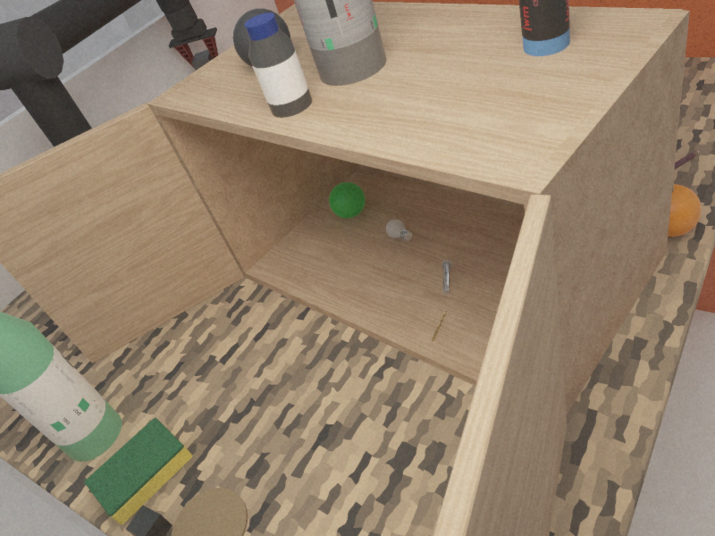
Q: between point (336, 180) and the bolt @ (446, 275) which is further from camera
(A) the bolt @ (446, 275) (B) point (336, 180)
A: (B)
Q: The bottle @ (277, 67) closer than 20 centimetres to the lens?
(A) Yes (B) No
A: (B)
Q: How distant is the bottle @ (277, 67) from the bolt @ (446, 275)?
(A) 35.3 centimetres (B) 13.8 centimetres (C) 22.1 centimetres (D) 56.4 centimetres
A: (A)
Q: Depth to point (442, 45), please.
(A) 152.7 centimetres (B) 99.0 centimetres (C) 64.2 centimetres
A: (C)
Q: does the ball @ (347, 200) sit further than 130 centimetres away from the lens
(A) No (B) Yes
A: (A)
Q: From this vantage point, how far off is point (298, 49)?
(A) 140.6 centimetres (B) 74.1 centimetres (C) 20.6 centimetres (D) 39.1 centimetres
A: (B)
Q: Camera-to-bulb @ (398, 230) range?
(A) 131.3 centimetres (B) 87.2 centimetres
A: (B)
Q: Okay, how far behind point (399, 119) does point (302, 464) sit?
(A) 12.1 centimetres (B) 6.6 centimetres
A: (A)
